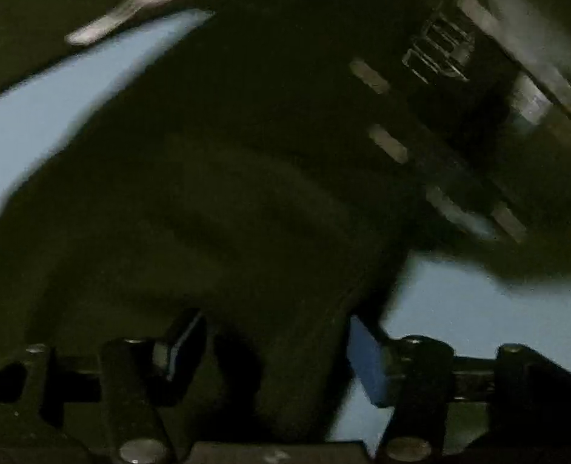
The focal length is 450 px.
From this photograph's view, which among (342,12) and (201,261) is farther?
(342,12)

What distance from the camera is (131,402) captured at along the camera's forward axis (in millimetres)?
73

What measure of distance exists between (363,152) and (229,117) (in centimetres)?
8.0

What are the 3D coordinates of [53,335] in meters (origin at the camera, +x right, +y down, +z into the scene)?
(-0.109, 0.050, 0.190)

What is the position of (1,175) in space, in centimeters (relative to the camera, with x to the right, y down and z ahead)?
(-19.3, -3.7, 26.2)

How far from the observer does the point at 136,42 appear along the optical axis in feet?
1.020

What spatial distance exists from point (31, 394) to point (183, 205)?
0.533 ft

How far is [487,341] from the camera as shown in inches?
7.53

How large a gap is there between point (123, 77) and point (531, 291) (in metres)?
0.289

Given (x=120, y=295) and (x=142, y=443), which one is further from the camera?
(x=120, y=295)

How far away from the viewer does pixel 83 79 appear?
298 millimetres

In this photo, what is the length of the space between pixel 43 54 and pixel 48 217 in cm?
17.6

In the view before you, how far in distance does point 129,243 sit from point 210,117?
88 millimetres

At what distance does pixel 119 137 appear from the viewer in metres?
0.251

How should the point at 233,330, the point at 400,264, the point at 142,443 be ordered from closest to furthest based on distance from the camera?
the point at 142,443 < the point at 233,330 < the point at 400,264

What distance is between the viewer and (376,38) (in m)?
0.281

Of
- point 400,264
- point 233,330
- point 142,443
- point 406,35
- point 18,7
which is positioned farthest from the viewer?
point 18,7

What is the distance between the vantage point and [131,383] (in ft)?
0.266

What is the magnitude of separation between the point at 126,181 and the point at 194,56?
0.332 feet

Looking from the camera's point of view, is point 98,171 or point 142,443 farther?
point 98,171

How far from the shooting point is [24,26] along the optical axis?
33.9cm

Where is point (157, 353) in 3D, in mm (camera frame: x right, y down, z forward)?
(-31, 30, 104)

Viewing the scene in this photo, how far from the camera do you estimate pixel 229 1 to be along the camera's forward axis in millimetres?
308
